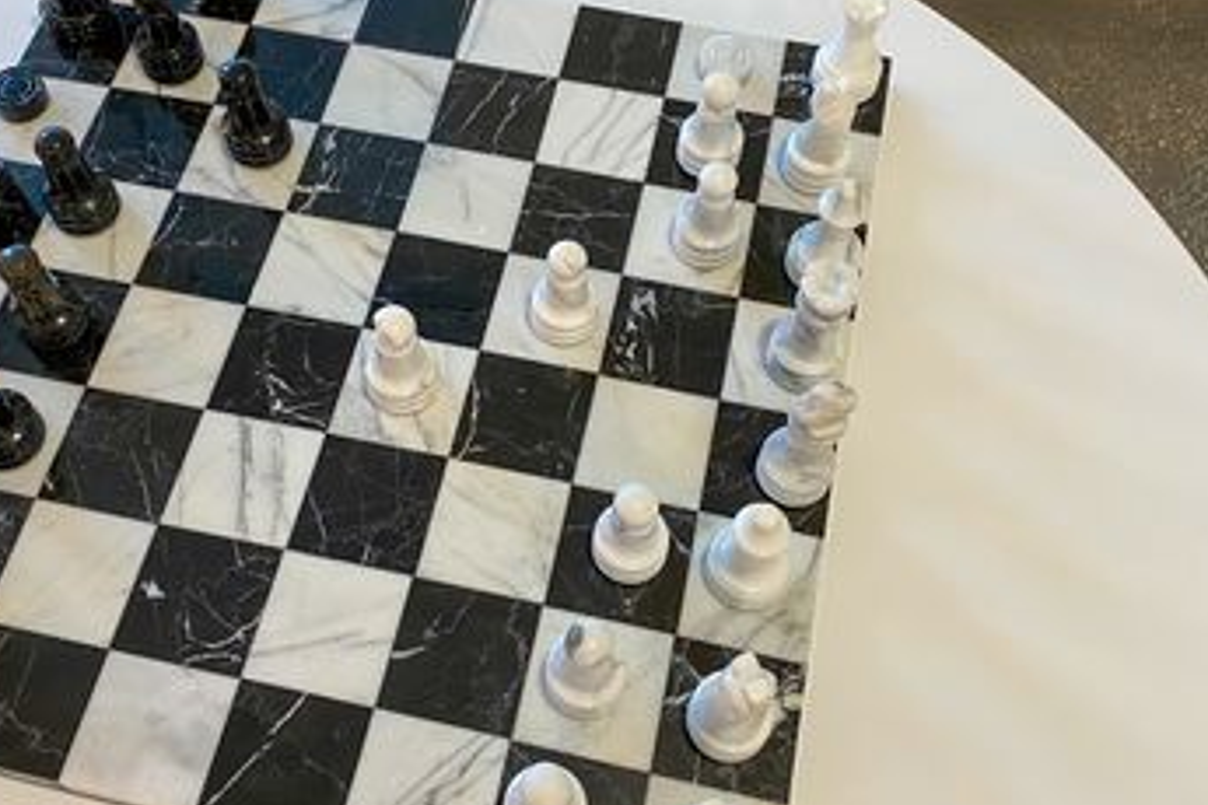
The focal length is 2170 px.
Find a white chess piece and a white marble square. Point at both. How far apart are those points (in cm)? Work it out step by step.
White chess piece: at (814, 330), depth ≈ 75.7 cm
White marble square: at (148, 733), depth ≈ 71.5 cm
Offset across the image ≈ 26.2 cm
Depth offset = 75.7 - 71.5 = 4.2 cm
Total distance = sqrt(offset across the image^2 + depth offset^2) = sqrt(26.2^2 + 4.2^2) = 26.5 cm
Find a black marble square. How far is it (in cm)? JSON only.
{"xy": [19, 701], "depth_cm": 72.0}
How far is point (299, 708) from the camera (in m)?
0.717
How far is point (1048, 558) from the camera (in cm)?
74.7
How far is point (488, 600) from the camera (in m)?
0.734
